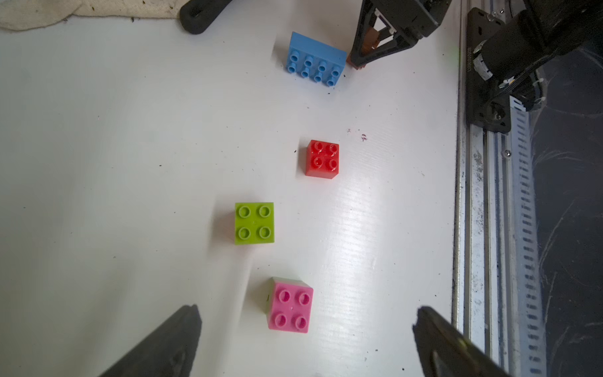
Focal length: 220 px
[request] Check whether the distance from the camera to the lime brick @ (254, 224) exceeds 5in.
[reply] Yes
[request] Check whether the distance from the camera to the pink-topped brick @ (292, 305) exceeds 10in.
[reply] No
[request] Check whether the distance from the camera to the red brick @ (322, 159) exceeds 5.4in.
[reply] Yes
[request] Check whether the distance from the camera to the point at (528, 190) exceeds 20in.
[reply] No
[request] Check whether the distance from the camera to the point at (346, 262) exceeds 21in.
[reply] No
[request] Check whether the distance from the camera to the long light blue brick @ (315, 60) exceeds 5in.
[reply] Yes
